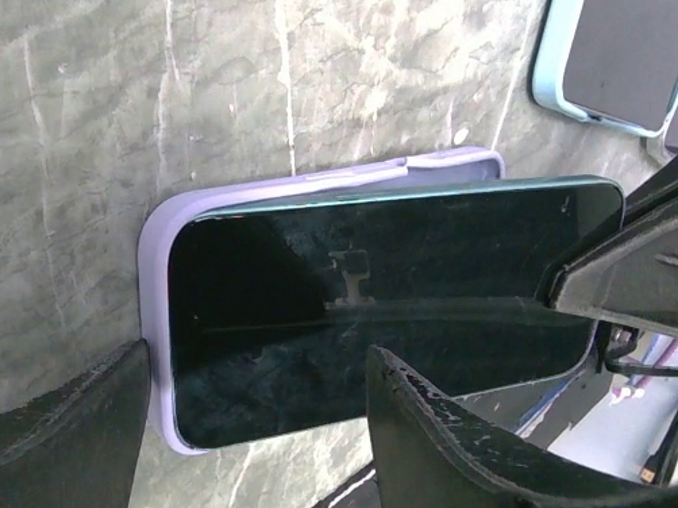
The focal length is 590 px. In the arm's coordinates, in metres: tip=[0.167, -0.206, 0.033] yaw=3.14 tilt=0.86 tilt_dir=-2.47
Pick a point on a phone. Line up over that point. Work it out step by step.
Phone: at (412, 274)
Where the gripper would land: (233, 342)
Error right in the picture ≈ 0.053 m
Error up in the picture ≈ 0.011 m
Picture right, in the arm's axes = (cos(yaw), sin(yaw)) = (cos(3.14), sin(3.14)) = (-1.000, 0.002)
Picture up, in the arm's axes = (-sin(yaw), cos(yaw)) = (-0.002, -1.000)
Move = error right * picture right + error up * picture up = 0.053 * (-1.000, 0.002) + 0.011 * (-0.002, -1.000) = (-0.053, -0.011) m
New position = tip + move = (0.167, -0.206) + (-0.053, -0.011) = (0.114, -0.217) m
Distance to move = sqrt((-0.053)^2 + (-0.011)^2) = 0.054 m
Lined up to begin with (within 0.02 m)? 0.054 >= 0.02, so no
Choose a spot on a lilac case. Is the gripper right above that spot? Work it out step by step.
Lilac case: at (457, 166)
Where the gripper would land: (233, 342)
Error right in the picture ≈ 0.111 m
Error up in the picture ≈ 0.033 m
Picture right, in the arm's axes = (cos(yaw), sin(yaw)) = (cos(3.14), sin(3.14)) = (-1.000, 0.002)
Picture up, in the arm's axes = (-sin(yaw), cos(yaw)) = (-0.002, -1.000)
Move = error right * picture right + error up * picture up = 0.111 * (-1.000, 0.002) + 0.033 * (-0.002, -1.000) = (-0.111, -0.033) m
New position = tip + move = (0.167, -0.206) + (-0.111, -0.033) = (0.056, -0.239) m
Distance to move = sqrt((-0.111)^2 + (-0.033)^2) = 0.116 m
Lined up (within 0.02 m)? 0.116 >= 0.02, so no
